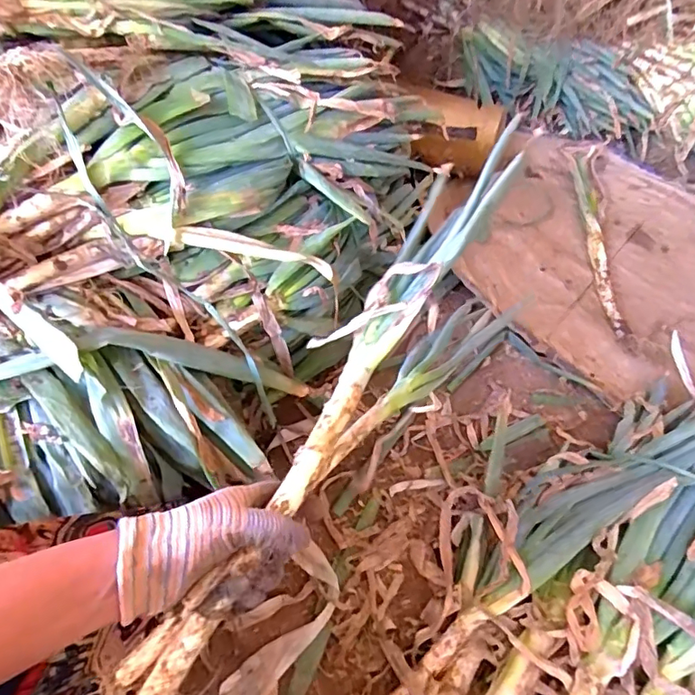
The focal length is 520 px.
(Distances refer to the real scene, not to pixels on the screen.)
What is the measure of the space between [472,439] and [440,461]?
0.256 feet

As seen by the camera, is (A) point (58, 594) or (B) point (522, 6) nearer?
(A) point (58, 594)

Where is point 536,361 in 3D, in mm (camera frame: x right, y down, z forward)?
(360, 27, 997)

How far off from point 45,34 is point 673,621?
3.306 ft

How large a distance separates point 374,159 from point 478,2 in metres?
1.20

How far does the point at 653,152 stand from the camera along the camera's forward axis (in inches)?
60.14

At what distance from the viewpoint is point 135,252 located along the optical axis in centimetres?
61.3

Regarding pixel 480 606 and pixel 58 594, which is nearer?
pixel 58 594

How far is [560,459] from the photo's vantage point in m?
0.78

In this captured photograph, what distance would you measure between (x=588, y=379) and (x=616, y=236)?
0.51 metres

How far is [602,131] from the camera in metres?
1.57

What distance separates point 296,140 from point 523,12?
121.0 centimetres

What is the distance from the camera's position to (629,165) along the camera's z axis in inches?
60.02

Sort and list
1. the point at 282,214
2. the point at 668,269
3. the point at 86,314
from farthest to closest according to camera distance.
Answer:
1. the point at 668,269
2. the point at 282,214
3. the point at 86,314

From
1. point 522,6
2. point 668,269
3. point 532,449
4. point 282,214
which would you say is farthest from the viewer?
point 522,6

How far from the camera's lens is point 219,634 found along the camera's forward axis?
66.4cm

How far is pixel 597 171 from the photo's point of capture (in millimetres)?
1489

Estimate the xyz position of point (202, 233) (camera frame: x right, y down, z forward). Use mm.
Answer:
(-173, -136, 624)

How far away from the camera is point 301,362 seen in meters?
0.87

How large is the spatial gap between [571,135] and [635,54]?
269 millimetres

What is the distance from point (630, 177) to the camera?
4.815ft

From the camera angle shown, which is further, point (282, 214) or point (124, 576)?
point (282, 214)

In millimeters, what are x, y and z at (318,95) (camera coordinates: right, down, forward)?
(-41, -350, 725)
